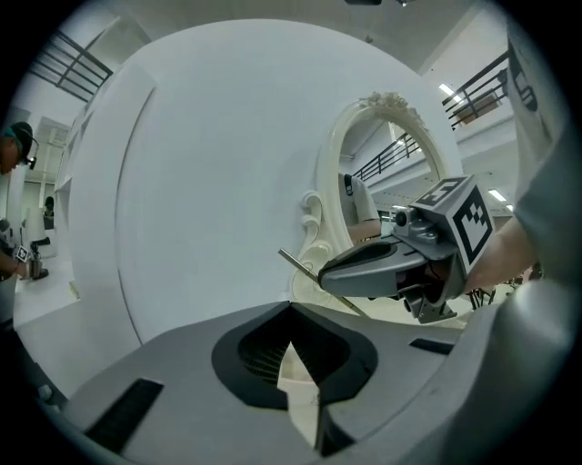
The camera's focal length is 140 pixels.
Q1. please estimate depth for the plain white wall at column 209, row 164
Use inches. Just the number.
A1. 14.4

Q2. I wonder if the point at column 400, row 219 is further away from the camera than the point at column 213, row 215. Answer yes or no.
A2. No.

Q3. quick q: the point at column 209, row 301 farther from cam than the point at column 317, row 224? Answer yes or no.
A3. Yes.

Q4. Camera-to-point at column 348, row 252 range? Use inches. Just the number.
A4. 6.7

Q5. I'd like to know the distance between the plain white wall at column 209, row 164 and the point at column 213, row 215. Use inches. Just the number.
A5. 6.4

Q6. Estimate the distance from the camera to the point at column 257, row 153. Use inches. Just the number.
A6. 14.1

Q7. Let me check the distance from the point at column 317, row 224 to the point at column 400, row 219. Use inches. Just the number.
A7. 8.1

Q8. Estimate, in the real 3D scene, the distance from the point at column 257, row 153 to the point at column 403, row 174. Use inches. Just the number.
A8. 162.3

